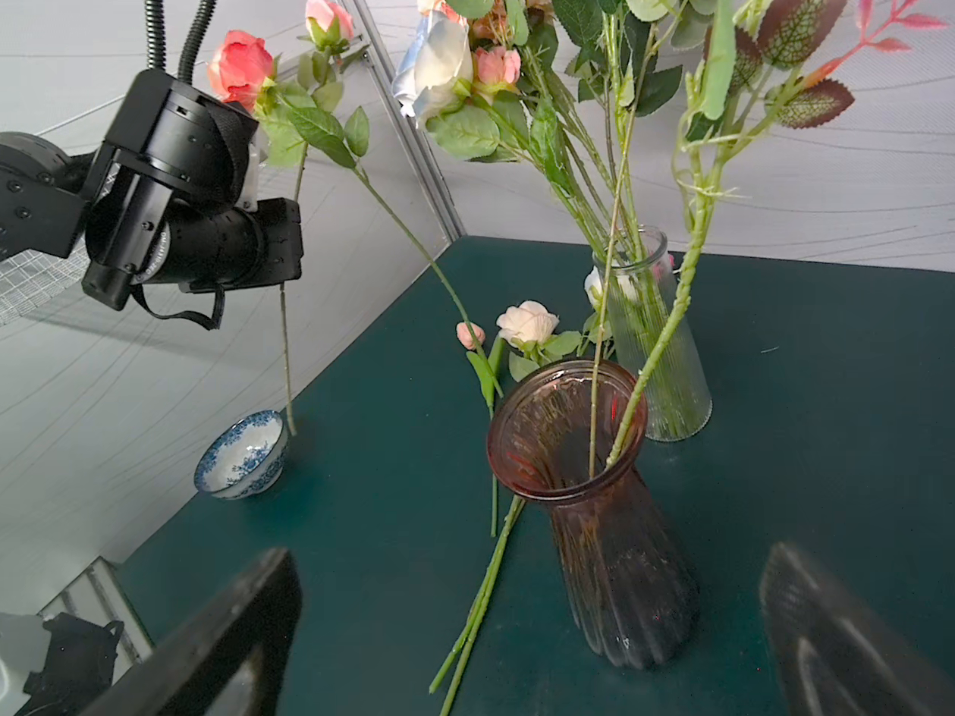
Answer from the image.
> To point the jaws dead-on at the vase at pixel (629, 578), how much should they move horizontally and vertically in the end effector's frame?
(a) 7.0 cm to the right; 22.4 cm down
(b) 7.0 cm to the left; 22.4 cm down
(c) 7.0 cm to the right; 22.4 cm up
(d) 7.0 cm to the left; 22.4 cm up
(a) 7.0 cm to the right; 22.4 cm down
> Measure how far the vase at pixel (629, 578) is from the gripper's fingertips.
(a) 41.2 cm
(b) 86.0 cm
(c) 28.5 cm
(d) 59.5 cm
(c) 28.5 cm
